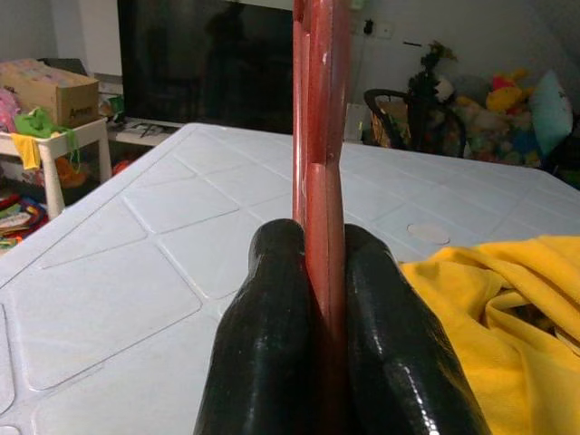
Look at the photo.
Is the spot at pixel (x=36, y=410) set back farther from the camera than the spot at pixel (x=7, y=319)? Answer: No.
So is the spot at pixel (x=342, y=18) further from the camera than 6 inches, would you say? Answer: No.
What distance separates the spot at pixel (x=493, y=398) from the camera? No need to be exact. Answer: It's about 6 inches away.
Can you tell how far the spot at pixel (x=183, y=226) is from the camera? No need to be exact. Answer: Roughly 14 inches from the viewpoint.
